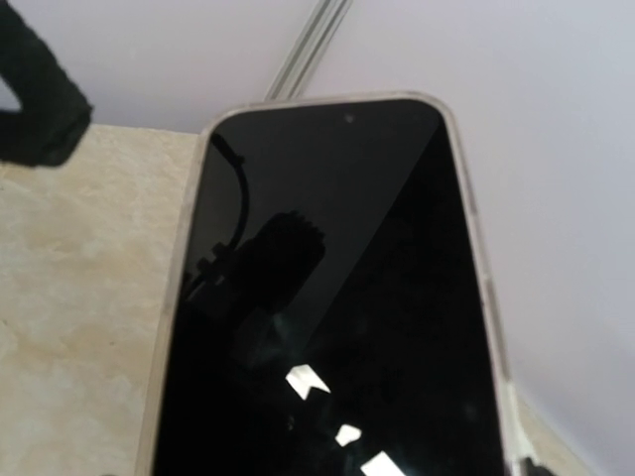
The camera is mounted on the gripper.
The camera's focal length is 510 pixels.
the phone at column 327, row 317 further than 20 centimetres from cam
No
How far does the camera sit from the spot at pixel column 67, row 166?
44 centimetres
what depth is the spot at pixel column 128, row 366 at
31 centimetres
